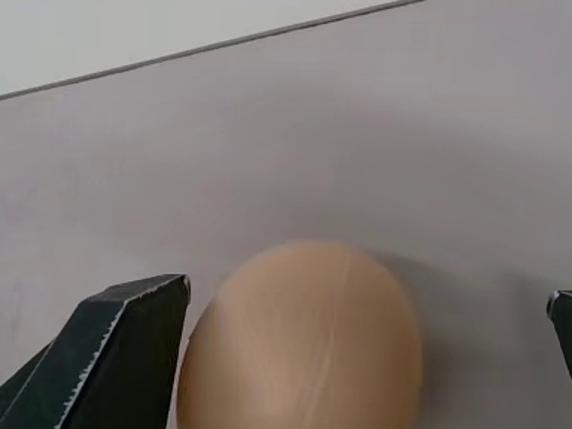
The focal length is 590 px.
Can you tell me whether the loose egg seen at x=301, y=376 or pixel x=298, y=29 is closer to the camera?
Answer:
It looks like the loose egg seen at x=301, y=376 is nearer.
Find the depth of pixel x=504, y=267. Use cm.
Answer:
12 cm or so.
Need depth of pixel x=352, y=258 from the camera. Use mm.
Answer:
I'd say 93 mm.
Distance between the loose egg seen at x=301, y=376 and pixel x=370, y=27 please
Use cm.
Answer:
It's about 10 cm.
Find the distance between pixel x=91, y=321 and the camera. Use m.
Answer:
0.07 m, roughly.
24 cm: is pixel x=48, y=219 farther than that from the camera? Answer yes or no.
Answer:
no
